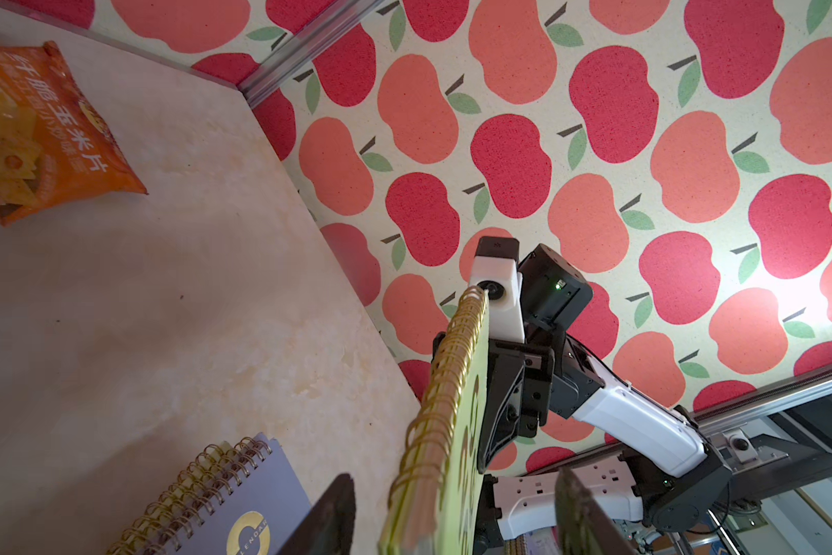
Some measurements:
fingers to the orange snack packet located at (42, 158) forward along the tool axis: 8.6 inches.
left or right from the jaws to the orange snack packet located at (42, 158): Left.
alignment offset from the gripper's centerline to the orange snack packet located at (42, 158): Left by 12.4 inches, up by 2.1 inches.
